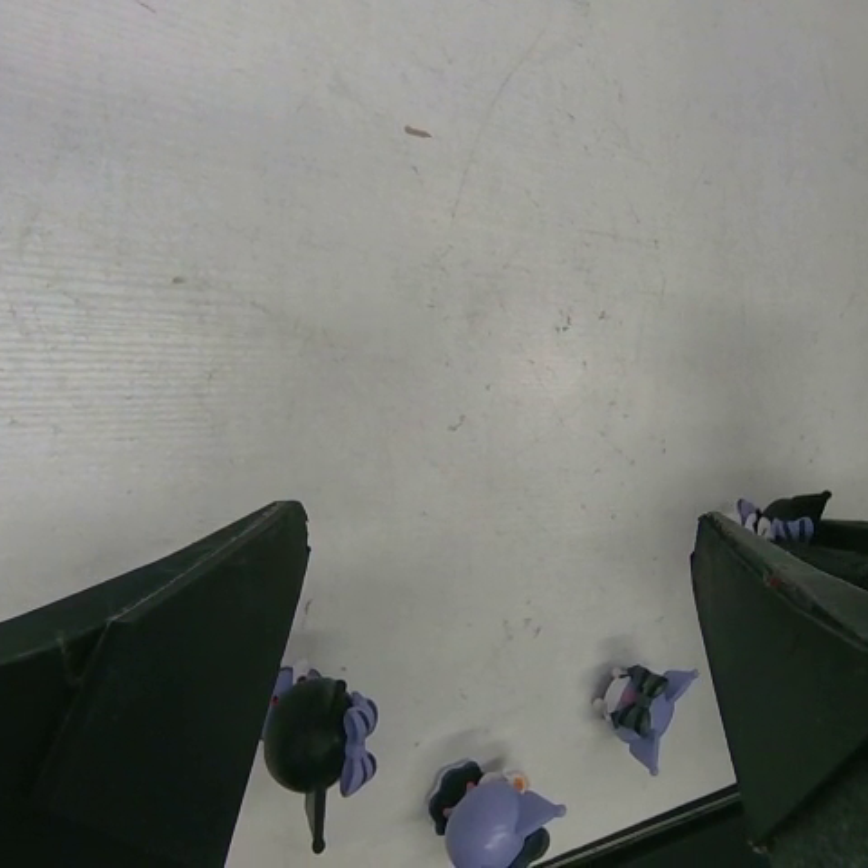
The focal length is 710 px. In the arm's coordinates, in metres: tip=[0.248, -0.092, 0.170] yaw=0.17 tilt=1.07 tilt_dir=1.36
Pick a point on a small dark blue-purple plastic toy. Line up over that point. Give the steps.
Small dark blue-purple plastic toy: pixel (639, 700)
Going straight down, the gripper lands at: (289, 504)
Offset right in the picture: about 0.158 m
Offset up in the picture: about -0.092 m
Picture right, in the arm's axes = (cos(yaw), sin(yaw)) = (cos(0.17), sin(0.17)) = (0.986, 0.169)
Picture up, in the arm's axes = (-sin(yaw), cos(yaw)) = (-0.169, 0.986)
Move = offset right * picture right + offset up * picture up = 0.158 * (0.986, 0.169) + (-0.092) * (-0.169, 0.986) = (0.171, -0.064) m
New position = tip + move = (0.248, -0.092) + (0.171, -0.064) = (0.419, -0.156) m
Length of the move = sqrt(0.171^2 + (-0.064)^2) = 0.183 m
Lined up before moving (within 0.02 m)? 0.183 >= 0.02, so no
